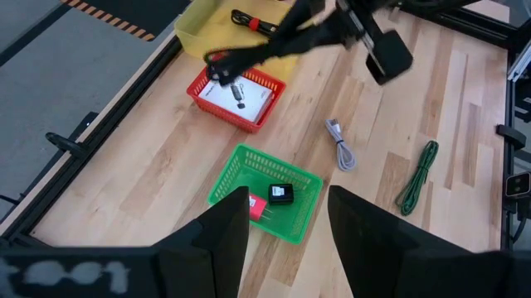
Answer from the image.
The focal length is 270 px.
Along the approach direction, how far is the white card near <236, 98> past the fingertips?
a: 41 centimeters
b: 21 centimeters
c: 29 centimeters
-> a
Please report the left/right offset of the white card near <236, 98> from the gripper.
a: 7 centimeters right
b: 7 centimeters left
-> b
